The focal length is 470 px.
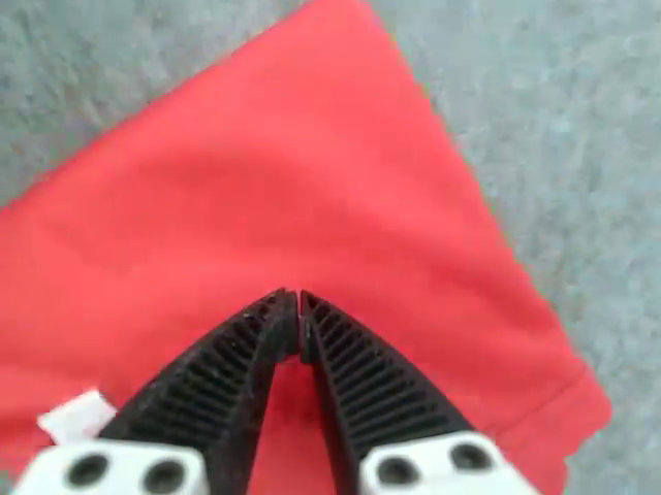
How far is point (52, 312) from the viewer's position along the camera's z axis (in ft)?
0.445

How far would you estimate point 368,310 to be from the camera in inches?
5.97

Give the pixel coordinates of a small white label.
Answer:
(71, 418)

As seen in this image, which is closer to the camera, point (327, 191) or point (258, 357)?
point (258, 357)

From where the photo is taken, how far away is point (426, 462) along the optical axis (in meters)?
0.074

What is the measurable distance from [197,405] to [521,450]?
5.17 inches

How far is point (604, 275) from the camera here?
17.1 centimetres

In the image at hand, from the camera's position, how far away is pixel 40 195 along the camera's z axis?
0.131 metres

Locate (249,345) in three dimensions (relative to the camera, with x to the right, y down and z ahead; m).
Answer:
(-0.017, 0.024, 0.109)

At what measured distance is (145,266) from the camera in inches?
5.42

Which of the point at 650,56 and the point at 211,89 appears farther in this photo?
the point at 650,56

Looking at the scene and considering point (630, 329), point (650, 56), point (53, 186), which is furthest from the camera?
point (630, 329)

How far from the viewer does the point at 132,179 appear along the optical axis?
0.132 metres

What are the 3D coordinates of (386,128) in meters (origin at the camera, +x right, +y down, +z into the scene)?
(0.019, -0.034, 0.143)

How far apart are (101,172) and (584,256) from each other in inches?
6.31

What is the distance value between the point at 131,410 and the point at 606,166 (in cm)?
16.2

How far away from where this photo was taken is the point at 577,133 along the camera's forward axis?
6.19 inches

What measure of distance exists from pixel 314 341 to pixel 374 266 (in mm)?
42
